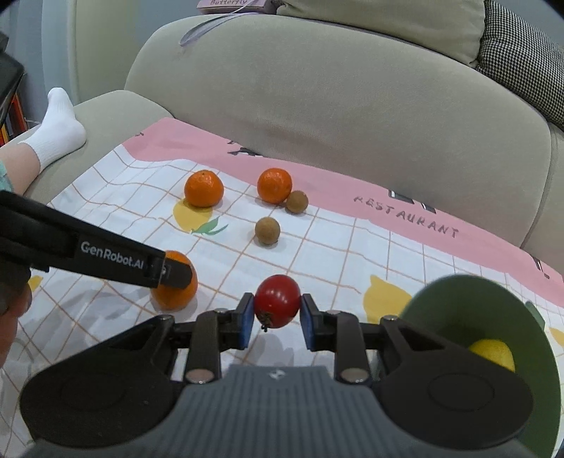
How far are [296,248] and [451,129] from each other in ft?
1.082

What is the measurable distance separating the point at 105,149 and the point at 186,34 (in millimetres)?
313

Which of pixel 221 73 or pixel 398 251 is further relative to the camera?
pixel 221 73

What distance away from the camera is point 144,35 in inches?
29.75

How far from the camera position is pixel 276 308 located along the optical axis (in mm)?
131

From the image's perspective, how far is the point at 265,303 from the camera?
0.434 feet

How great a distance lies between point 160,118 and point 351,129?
38.7 cm

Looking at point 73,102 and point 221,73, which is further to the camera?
point 73,102

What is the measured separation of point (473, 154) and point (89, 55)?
2.033 m

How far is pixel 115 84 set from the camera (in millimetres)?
1156

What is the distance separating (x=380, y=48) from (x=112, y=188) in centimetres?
49.7

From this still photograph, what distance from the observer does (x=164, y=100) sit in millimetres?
501

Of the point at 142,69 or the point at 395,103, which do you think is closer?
the point at 395,103

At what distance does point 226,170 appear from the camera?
0.365m

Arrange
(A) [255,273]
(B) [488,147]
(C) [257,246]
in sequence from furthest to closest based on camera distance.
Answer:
(B) [488,147] → (C) [257,246] → (A) [255,273]

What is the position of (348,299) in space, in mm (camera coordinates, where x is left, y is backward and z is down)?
(-63, -229, 57)

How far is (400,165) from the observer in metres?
0.388

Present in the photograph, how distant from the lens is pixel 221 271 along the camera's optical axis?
24.3cm

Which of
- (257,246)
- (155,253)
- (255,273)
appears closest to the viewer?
(155,253)

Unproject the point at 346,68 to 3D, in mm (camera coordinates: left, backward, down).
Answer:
(-113, -368, -280)

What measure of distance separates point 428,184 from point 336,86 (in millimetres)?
223

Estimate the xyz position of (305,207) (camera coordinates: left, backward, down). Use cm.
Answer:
(-3.1, -31.8, -3.5)

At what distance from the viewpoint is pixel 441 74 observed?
32.2 centimetres
